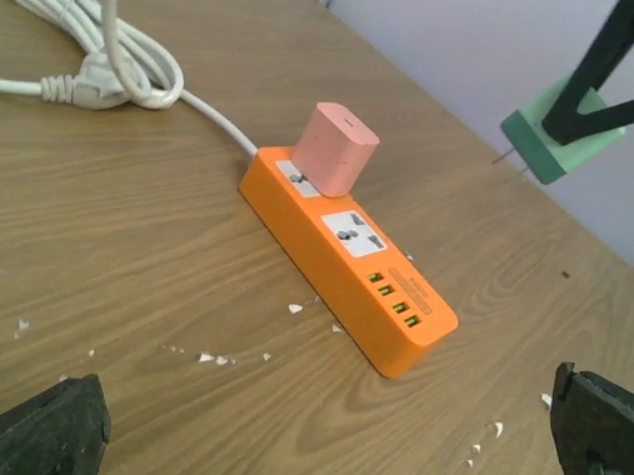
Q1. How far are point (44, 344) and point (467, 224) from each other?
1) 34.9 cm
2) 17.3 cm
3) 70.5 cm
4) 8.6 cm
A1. 1) 34.9 cm

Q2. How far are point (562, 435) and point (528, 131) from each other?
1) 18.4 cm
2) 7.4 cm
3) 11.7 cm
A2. 1) 18.4 cm

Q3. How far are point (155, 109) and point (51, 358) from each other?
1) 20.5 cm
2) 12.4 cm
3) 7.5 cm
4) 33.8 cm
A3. 1) 20.5 cm

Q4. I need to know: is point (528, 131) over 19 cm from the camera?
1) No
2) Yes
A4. 2) Yes

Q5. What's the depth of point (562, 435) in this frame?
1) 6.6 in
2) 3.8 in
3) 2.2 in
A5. 2) 3.8 in

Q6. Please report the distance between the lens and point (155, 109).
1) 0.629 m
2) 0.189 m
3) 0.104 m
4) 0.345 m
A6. 4) 0.345 m

